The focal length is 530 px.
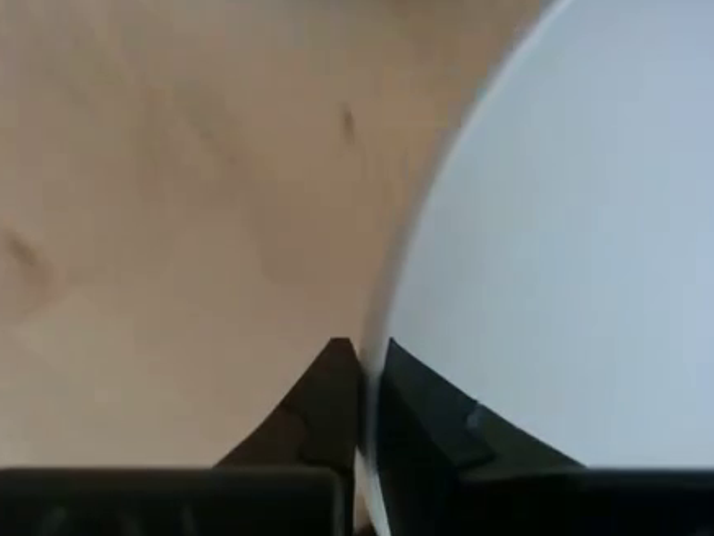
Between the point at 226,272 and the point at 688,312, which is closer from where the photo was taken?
the point at 688,312

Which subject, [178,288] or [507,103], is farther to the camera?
[178,288]

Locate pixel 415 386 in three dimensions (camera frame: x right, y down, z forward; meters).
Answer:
(0.009, 0.018, 0.083)

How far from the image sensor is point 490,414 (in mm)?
74

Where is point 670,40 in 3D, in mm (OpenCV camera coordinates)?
(63, -46, 113)

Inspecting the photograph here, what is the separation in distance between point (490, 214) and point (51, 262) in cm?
16.2

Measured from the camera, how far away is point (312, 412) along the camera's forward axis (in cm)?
7.2

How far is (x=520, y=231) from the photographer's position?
4.50 inches

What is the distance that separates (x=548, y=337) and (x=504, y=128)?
0.163 ft

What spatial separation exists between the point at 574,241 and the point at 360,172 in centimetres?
11.2

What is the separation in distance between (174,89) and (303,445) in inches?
6.16

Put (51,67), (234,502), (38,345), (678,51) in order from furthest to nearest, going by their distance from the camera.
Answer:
(38,345), (51,67), (678,51), (234,502)

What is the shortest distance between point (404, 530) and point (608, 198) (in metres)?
0.08

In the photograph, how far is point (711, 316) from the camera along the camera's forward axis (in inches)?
5.61

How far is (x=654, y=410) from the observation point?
0.14 m

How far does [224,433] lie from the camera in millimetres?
242

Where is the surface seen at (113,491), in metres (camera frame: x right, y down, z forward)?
(-0.016, 0.015, 0.034)

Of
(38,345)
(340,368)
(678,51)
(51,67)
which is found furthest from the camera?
(38,345)

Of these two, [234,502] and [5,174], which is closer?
[234,502]

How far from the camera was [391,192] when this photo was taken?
225 mm

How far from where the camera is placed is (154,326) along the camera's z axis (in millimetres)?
211

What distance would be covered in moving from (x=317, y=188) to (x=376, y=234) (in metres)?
0.03

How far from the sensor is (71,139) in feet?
0.57
